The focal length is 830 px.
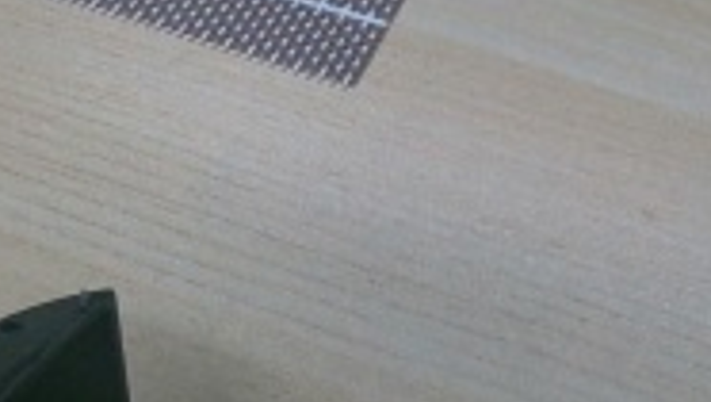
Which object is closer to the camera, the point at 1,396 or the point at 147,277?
the point at 1,396

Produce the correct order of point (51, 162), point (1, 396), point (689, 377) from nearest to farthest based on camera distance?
1. point (1, 396)
2. point (689, 377)
3. point (51, 162)

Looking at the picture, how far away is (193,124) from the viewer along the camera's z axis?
12.3 cm

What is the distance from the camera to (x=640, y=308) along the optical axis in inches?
3.96

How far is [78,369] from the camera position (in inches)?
2.96

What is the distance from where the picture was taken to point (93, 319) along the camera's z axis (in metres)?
0.078

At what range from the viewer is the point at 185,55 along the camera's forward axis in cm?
12.9

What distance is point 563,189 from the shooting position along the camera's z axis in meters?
0.111

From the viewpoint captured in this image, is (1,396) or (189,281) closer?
(1,396)

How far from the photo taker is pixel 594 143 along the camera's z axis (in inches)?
4.48

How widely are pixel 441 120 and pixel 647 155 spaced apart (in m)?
0.029

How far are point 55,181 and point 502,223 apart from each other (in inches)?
2.42

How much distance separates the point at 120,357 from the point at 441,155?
2.08 inches

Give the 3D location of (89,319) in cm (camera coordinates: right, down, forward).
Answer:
(-2.4, 1.1, 7.8)

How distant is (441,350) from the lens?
101 mm

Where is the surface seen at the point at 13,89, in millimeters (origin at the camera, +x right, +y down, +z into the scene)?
(-49, -16, 129)

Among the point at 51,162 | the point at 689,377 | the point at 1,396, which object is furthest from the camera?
the point at 51,162

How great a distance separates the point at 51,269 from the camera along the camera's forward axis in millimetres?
113

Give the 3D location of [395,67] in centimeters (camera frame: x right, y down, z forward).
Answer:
(0.6, -2.0, 12.4)

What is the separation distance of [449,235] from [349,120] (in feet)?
0.076

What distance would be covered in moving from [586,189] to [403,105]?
0.095 feet

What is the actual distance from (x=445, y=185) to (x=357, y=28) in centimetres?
3.1
